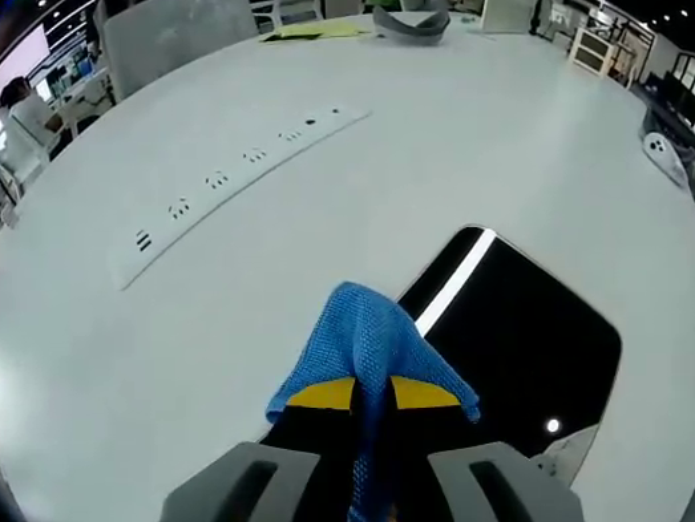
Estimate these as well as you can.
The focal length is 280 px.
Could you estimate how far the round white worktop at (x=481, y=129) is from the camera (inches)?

roughly 10.3 inches

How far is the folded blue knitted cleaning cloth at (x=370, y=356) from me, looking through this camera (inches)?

roughly 4.4 inches

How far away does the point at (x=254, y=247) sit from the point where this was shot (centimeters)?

roughly 18.6 centimeters

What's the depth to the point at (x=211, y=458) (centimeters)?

roughly 11.4 centimeters

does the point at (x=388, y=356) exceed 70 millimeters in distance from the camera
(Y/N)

Y

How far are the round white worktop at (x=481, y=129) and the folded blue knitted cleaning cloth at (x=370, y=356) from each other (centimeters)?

roughly 27.6 centimeters

